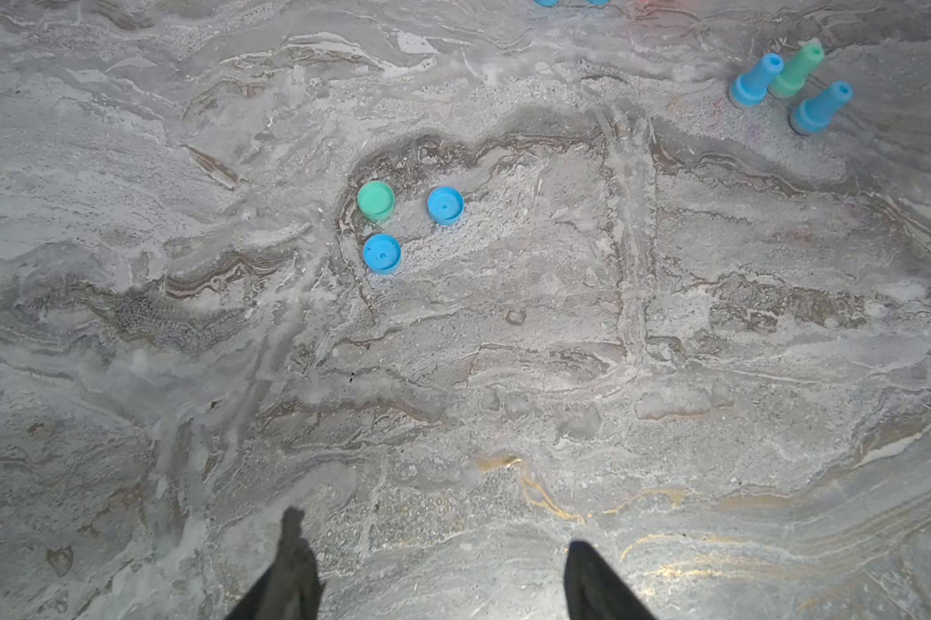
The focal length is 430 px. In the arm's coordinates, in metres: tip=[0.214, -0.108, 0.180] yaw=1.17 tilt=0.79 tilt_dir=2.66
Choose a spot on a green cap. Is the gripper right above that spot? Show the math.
Green cap: pixel (375, 200)
Where the gripper would land: (421, 510)
Gap right in the picture ≈ -0.034 m
Gap up in the picture ≈ 0.195 m
Picture right, in the arm's axes = (cos(yaw), sin(yaw)) = (cos(1.17), sin(1.17)) = (0.390, 0.921)
Picture up, in the arm's axes = (-sin(yaw), cos(yaw)) = (-0.921, 0.390)
Move = gap right · picture right + gap up · picture up = -0.034 · (0.390, 0.921) + 0.195 · (-0.921, 0.390) = (-0.193, 0.045) m
New position = tip + move = (0.214, -0.108) + (-0.193, 0.045) = (0.021, -0.063) m
Distance to move = √((-0.193)² + 0.045²) = 0.198 m
Lined up (within 0.02 m)? 0.198 ≥ 0.02, so no
